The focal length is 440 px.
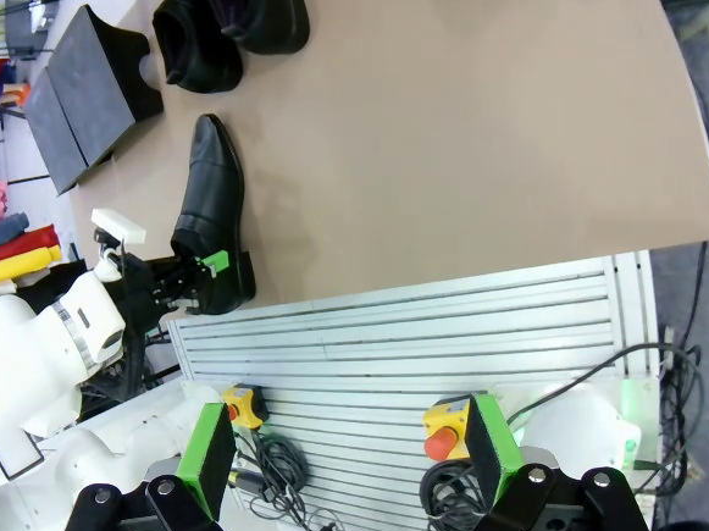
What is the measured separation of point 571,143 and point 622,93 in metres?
0.07

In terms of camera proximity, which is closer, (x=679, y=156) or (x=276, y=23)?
(x=679, y=156)

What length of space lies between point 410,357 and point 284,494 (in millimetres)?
514

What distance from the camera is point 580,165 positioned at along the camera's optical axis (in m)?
0.35

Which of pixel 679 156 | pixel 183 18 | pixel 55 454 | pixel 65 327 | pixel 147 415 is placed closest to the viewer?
pixel 679 156

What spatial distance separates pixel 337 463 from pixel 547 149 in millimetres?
713

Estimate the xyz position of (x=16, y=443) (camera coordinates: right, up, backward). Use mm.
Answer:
(-863, -448, -823)

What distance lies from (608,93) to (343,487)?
834 mm

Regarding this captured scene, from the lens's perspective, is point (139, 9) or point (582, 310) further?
point (139, 9)

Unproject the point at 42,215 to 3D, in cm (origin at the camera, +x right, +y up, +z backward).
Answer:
(-299.9, 51.3, -349.2)

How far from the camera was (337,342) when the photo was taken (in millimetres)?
743

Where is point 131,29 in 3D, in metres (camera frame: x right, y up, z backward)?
(-0.400, 0.432, -0.649)

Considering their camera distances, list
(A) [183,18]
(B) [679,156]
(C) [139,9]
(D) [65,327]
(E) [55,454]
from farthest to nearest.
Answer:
1. (E) [55,454]
2. (C) [139,9]
3. (A) [183,18]
4. (D) [65,327]
5. (B) [679,156]

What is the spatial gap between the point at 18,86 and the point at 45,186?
1.93m

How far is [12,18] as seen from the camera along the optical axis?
9.106 feet

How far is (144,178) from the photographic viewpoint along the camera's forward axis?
0.73 m

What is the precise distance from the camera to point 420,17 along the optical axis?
1.281 ft

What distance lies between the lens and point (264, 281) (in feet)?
1.98

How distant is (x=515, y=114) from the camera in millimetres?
367

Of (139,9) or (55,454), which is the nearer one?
(139,9)

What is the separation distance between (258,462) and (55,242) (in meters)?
1.54

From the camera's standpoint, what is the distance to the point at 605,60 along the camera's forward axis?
1.009 feet

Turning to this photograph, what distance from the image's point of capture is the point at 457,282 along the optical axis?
1.939 feet
